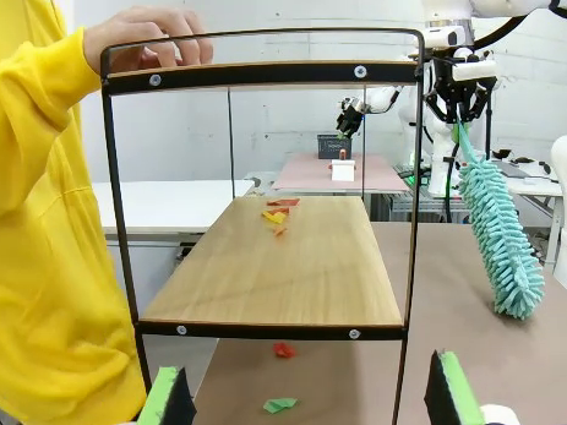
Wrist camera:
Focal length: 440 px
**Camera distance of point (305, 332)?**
~12.1 in

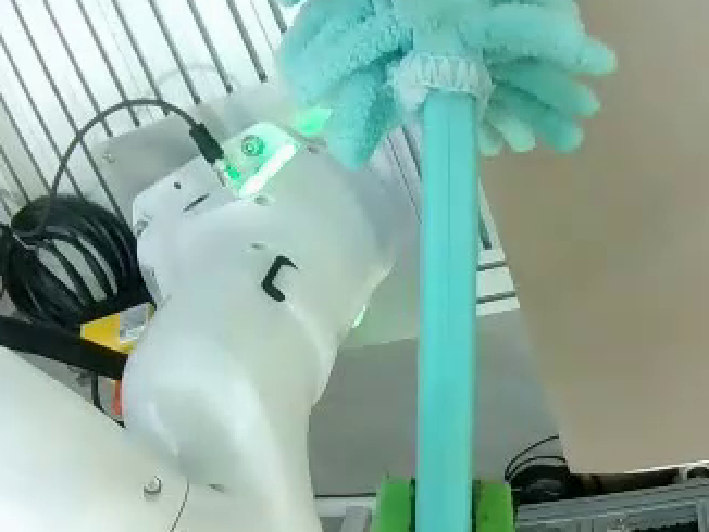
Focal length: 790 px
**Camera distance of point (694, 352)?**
~17.4 in

